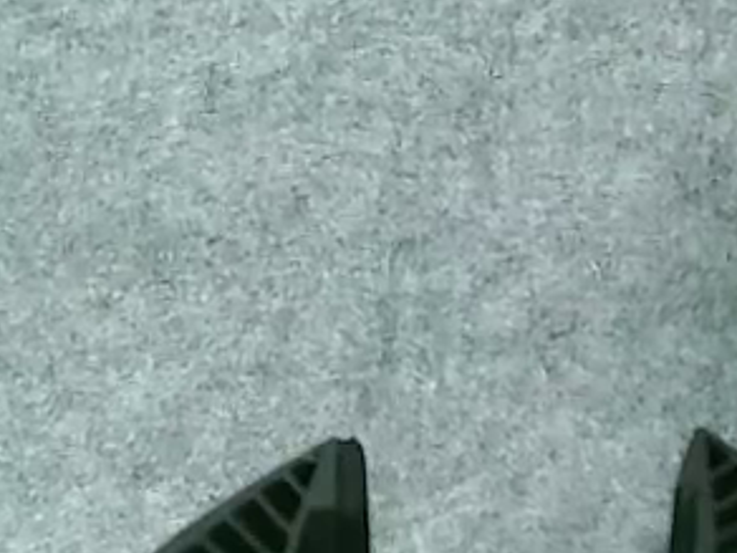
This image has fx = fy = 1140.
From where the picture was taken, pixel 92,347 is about 0.30 m away.
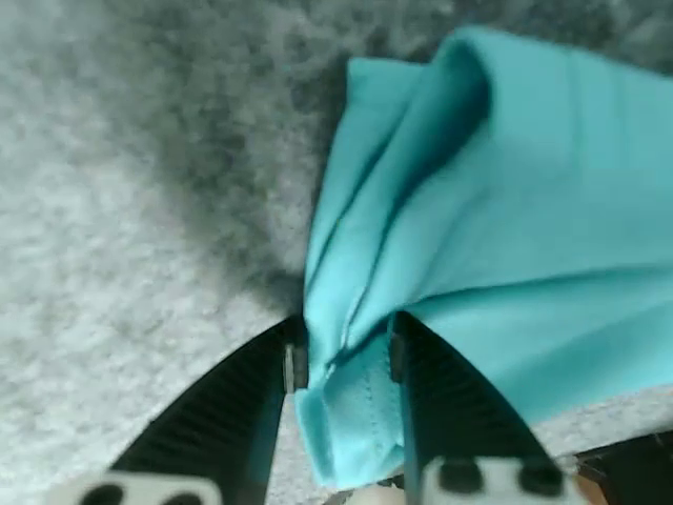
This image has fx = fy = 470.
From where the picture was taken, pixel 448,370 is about 0.10 m away.
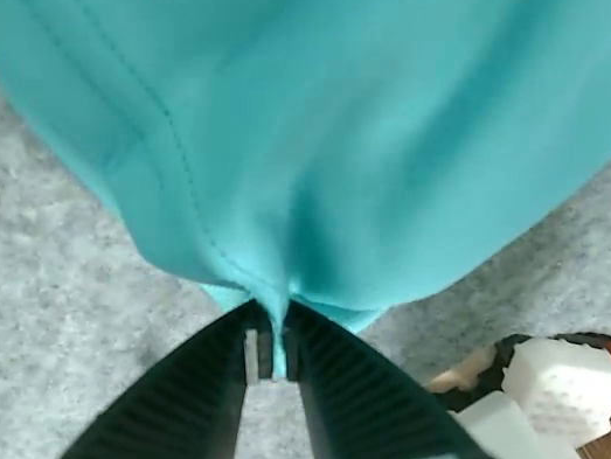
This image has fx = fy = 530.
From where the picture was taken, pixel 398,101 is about 0.12 m away.
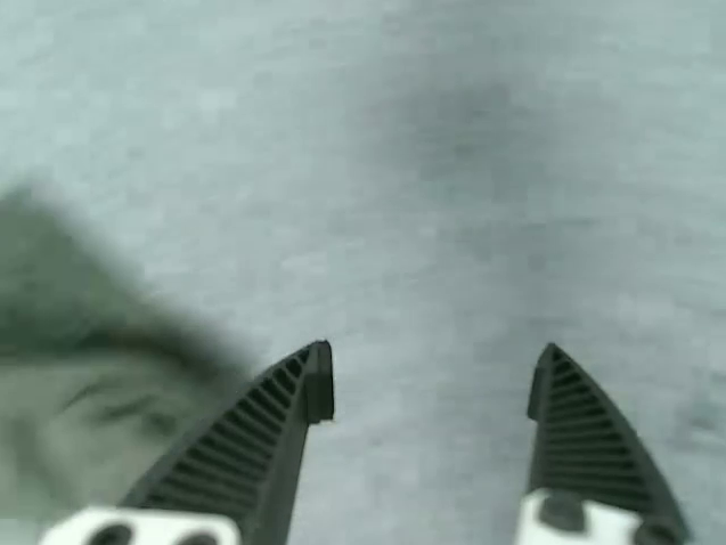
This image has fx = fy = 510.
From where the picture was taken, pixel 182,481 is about 0.08 m away.
